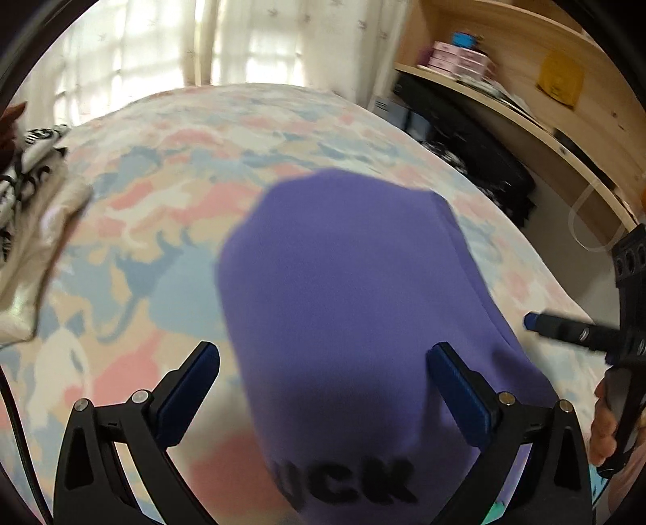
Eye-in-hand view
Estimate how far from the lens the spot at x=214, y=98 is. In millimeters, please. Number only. 594
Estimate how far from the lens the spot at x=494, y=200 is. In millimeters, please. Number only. 746
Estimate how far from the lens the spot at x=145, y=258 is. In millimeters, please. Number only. 230
